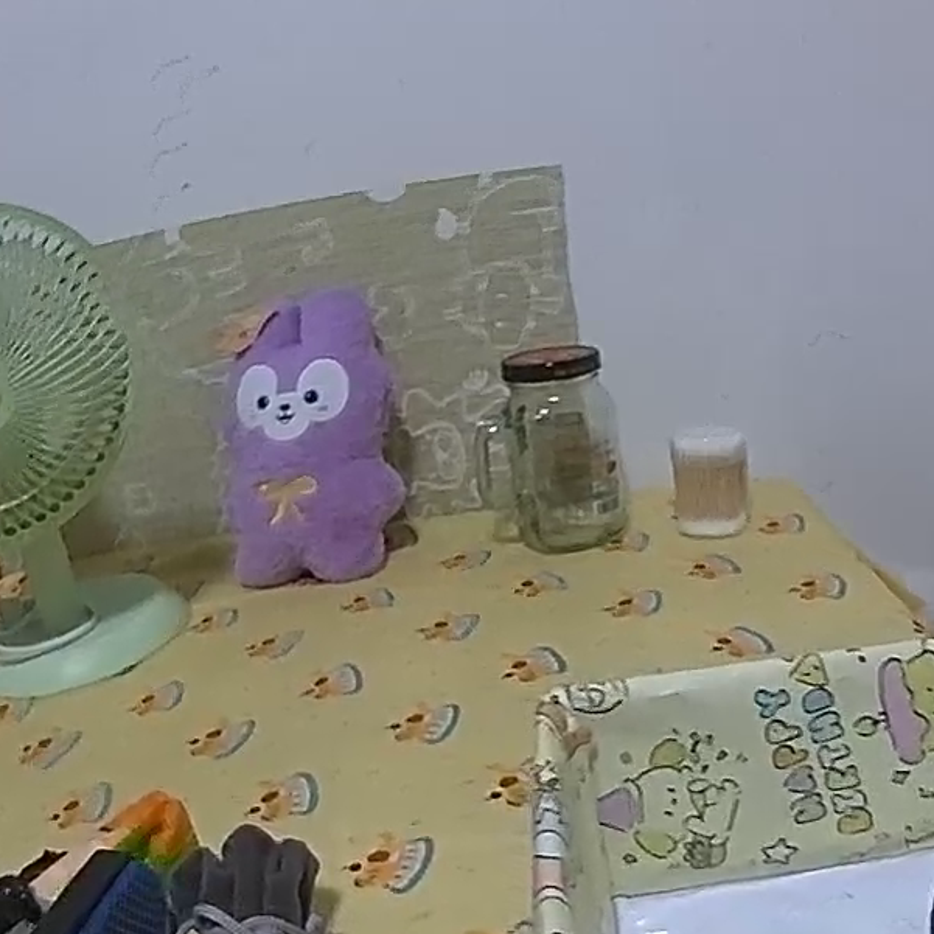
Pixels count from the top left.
The box at (749, 832) lies at roughly 32.4 centimetres from the camera.
The distance separating the purple plush toy at (308, 482) and the box at (749, 832) is roughly 46.1 centimetres.
The real-world width of the purple plush toy is close to 11.9 centimetres.
In camera coordinates, the purple plush toy has a depth of 67.8 centimetres.
